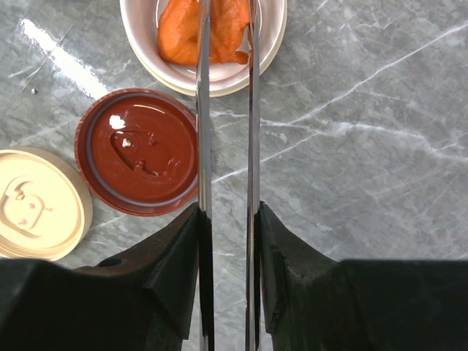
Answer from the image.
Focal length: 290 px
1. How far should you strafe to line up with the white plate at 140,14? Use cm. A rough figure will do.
left: 7 cm
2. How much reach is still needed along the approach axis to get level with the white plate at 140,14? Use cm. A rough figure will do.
around 13 cm
